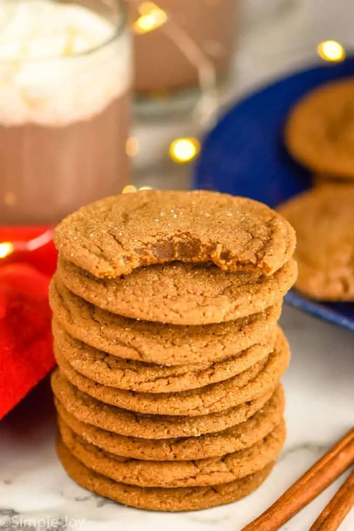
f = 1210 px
**Question:** How much more distant from the viewpoint is point 43,101 than point 107,247? [cm] Answer in JSON.
**Answer:** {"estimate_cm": 9.4}

**Question:** Depth of the molasses cookie seen at 175,233 from the viewer? [cm] Answer in JSON.
**Answer:** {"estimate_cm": 37.7}

**Question:** which one is more distant the stack of cookies or point 111,121
Answer in JSON.
**Answer:** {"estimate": "point 111,121"}

**Question:** Check whether the distance from the camera to point 93,142 exceeds 90 cm. Answer in JSON.
**Answer:** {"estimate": false}

**Question:** How far is it from the molasses cookie seen at 175,233 over to the stack of cookies seen at 172,347? [cm] Answer in JSON.
**Answer:** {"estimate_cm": 3.8}

